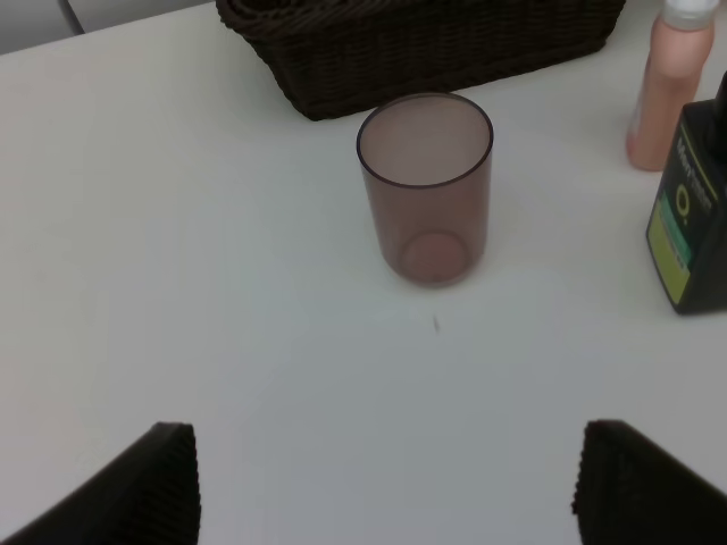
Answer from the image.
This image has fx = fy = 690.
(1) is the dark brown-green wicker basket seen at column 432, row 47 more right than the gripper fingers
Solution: Yep.
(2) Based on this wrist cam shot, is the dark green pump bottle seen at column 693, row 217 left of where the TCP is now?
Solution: Nope.
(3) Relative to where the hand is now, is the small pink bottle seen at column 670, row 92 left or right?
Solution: right
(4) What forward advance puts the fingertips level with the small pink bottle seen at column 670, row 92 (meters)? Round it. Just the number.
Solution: 0.29
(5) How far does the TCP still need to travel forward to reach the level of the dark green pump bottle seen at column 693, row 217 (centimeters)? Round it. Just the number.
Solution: 20
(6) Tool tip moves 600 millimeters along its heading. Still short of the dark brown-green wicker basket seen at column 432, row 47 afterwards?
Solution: Nope.
